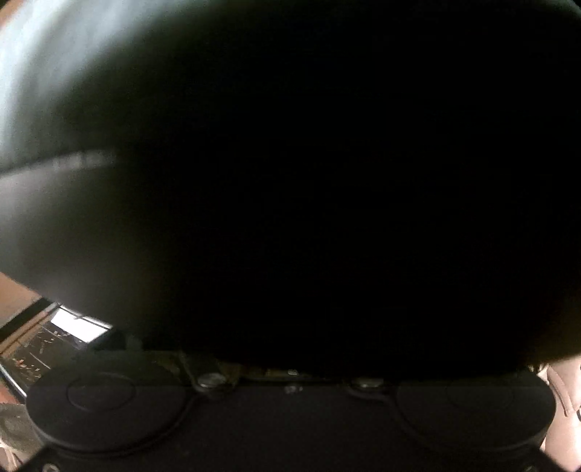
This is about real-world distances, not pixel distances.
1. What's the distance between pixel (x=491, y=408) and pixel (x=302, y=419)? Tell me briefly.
About 0.043 m apart.
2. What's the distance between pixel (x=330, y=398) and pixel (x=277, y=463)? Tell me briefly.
About 0.022 m apart.
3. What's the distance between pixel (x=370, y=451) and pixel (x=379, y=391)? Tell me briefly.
About 0.018 m apart.
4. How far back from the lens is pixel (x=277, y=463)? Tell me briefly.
Looks like 0.035 m.
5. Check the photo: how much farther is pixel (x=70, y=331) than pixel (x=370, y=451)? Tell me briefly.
About 0.497 m further away.
